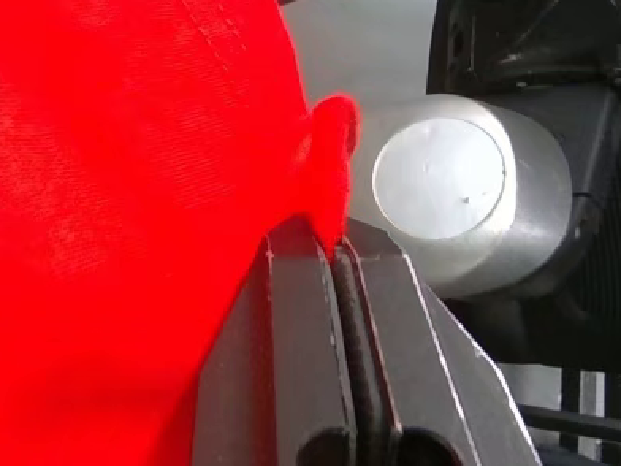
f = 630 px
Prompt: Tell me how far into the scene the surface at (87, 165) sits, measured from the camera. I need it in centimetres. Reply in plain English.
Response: The depth of the surface at (87, 165) is 9 cm.

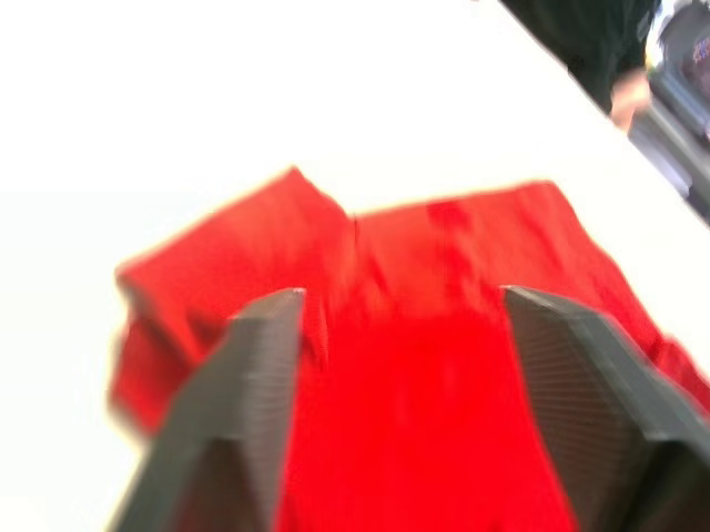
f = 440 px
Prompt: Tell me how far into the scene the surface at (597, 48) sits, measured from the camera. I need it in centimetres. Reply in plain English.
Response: The depth of the surface at (597, 48) is 86 cm.

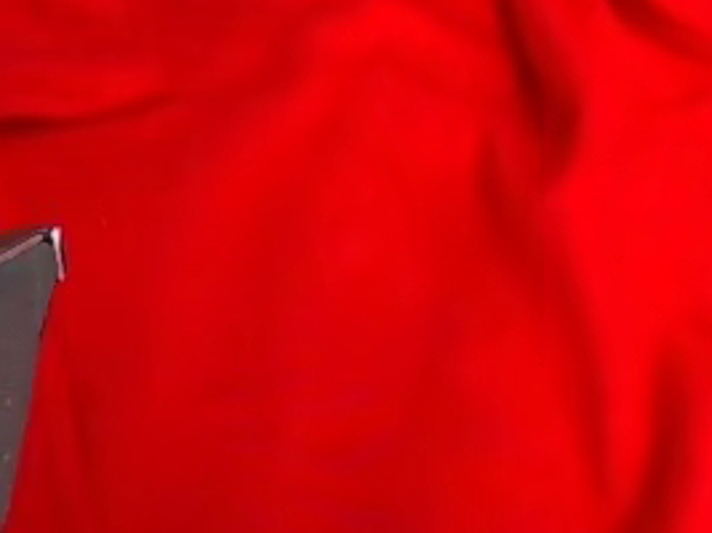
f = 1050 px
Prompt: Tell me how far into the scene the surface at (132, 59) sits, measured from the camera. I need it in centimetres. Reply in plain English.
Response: The depth of the surface at (132, 59) is 26 cm.

